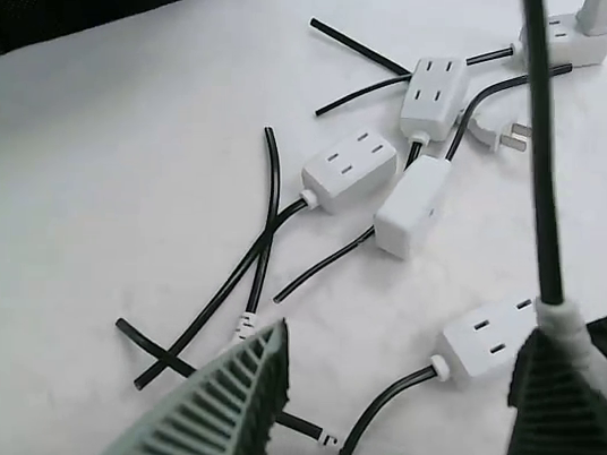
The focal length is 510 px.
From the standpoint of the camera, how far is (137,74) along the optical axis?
314 millimetres

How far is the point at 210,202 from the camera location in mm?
264

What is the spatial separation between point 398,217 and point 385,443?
94mm

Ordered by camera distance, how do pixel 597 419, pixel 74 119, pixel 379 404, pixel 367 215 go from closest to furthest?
pixel 597 419
pixel 379 404
pixel 367 215
pixel 74 119

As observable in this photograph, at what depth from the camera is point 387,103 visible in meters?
0.289

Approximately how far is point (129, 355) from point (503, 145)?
0.202m

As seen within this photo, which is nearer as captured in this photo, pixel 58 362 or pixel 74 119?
pixel 58 362

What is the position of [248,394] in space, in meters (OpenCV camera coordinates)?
(-0.011, 0.033, 0.101)

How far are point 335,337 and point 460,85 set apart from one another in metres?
0.147

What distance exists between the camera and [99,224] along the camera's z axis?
26.2cm

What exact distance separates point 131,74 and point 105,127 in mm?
41

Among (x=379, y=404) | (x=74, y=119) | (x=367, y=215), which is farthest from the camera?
(x=74, y=119)

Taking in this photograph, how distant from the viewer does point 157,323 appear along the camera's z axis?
0.233 metres

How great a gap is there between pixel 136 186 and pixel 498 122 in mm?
188

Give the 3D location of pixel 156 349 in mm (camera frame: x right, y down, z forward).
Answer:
(-59, 49, 209)

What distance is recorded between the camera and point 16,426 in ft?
0.716

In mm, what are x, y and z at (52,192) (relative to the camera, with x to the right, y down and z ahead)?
(-133, -18, 276)

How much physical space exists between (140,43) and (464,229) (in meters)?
0.229

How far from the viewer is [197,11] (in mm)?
336

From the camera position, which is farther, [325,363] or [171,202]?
[171,202]

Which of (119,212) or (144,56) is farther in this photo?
(144,56)

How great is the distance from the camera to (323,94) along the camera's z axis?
0.975ft

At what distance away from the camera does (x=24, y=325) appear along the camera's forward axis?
23.9 centimetres
